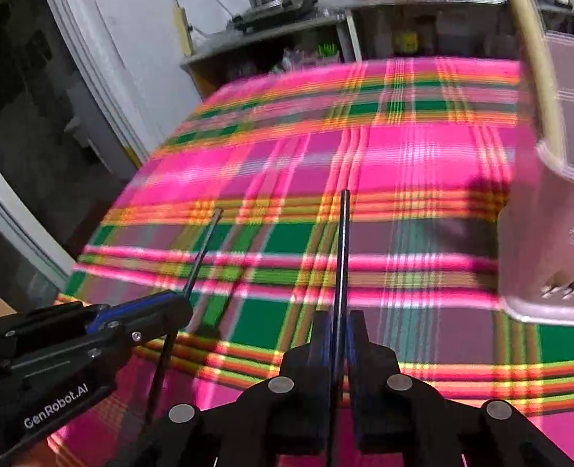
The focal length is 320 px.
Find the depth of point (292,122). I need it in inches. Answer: 15.6in.
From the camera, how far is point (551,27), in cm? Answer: 79.8cm.
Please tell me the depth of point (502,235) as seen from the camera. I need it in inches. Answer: 7.3in.
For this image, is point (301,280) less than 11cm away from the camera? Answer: No.
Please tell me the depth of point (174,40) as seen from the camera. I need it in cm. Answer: 115.4cm.
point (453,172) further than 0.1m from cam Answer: Yes.
